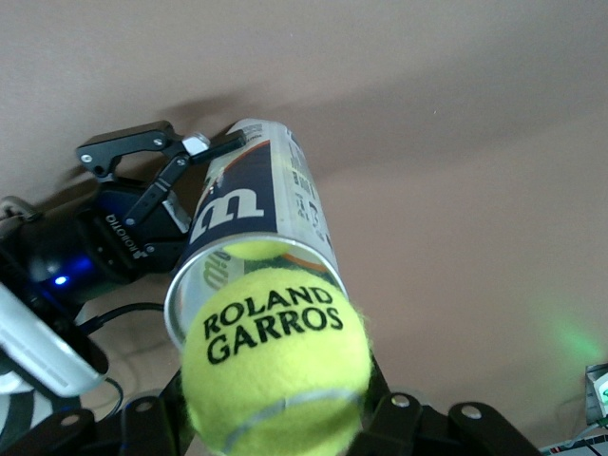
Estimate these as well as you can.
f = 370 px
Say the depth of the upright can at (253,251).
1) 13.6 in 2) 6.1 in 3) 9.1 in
2
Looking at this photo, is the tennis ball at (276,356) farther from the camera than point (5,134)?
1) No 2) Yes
1
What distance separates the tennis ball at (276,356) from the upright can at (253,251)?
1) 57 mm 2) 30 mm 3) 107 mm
1
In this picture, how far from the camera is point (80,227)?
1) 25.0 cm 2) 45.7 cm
1
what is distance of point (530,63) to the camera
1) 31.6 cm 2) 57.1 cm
1
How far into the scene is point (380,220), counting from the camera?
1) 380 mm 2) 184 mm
1
